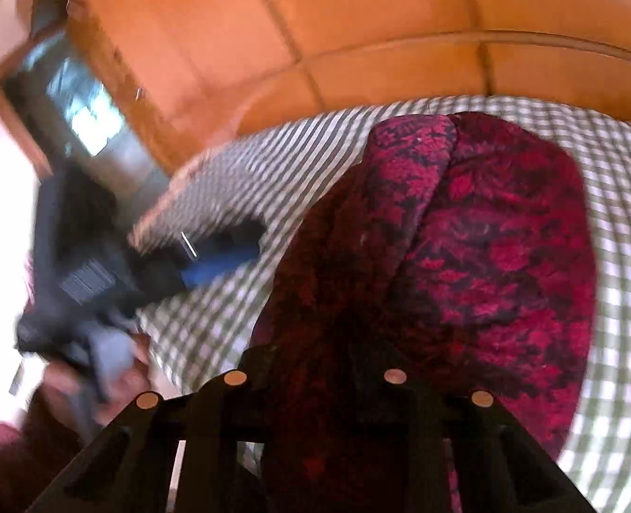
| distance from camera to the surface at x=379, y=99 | 0.542 meters. |
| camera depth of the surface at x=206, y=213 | 0.526 meters. |
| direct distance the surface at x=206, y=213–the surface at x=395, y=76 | 0.469 meters. |
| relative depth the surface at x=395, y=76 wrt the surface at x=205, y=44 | -0.117 meters. |
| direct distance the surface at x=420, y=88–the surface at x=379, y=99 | 0.098 meters. |
